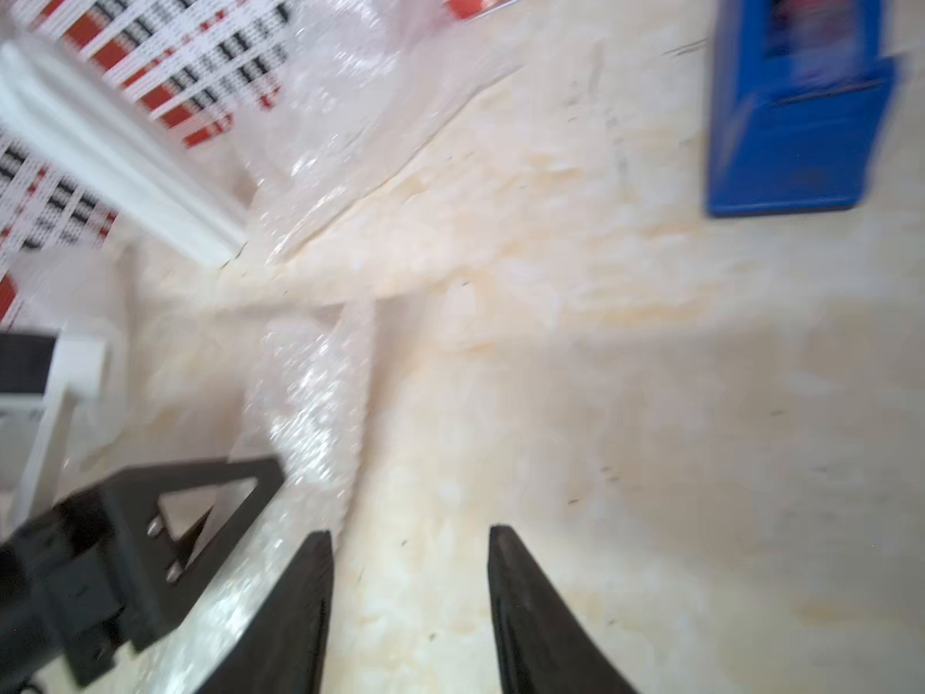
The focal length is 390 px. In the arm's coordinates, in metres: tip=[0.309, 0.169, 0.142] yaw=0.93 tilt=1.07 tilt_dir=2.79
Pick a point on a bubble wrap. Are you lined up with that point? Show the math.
Bubble wrap: pixel (310, 377)
Where the gripper would land, going straight down: (527, 578)
Gap right in the picture ≈ -0.099 m
Gap up in the picture ≈ 0.096 m
Picture right, in the arm's axes = (cos(yaw), sin(yaw)) = (cos(0.93), sin(0.93)) = (0.598, 0.802)
Picture up, in the arm's axes = (-sin(yaw), cos(yaw)) = (-0.802, 0.598)
Move = gap right * picture right + gap up * picture up = -0.099 * (0.598, 0.802) + 0.096 * (-0.802, 0.598) = (-0.136, -0.022) m
New position = tip + move = (0.309, 0.169) + (-0.136, -0.022) = (0.173, 0.147) m
Distance to move = sqrt((-0.136)^2 + (-0.022)^2) = 0.138 m
Lined up (within 0.02 m)? 0.138 >= 0.02, so no
